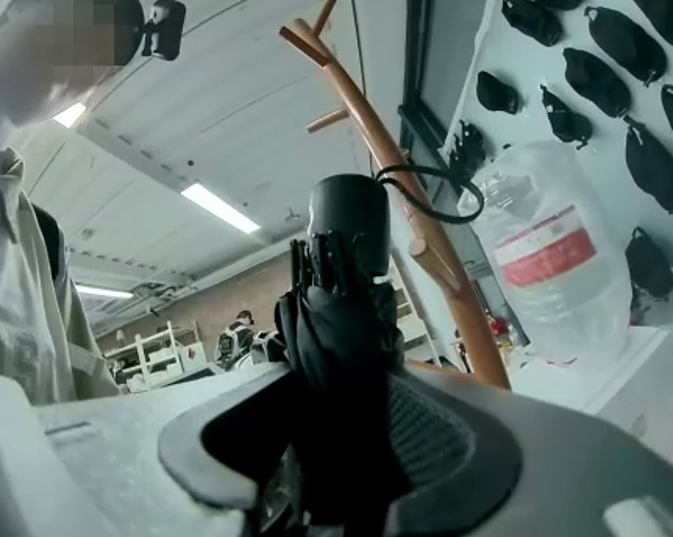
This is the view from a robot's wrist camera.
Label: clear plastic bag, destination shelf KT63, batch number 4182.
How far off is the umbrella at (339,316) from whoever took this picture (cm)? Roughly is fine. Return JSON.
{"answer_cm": 9}

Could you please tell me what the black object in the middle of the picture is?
It is a folded black umbrella.

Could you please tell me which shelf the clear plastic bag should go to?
It should go to shelf KT63.

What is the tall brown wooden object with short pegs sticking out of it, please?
It is a wooden coat rack.

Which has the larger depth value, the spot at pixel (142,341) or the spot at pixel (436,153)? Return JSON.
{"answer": "spot at pixel (142,341)"}

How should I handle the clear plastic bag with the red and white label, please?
Grip it gently to avoid tearing.

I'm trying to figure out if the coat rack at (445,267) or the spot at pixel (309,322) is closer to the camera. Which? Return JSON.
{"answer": "spot at pixel (309,322)"}

